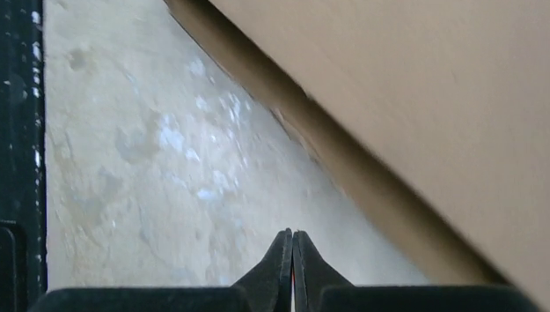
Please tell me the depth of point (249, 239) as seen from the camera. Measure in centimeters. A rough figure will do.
24 cm

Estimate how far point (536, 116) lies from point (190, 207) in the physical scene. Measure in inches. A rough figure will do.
8 in

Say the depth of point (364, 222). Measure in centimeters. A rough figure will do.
22 cm

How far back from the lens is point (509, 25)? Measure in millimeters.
144 mm

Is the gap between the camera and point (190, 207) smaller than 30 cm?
Yes

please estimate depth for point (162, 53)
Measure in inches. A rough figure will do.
9 in

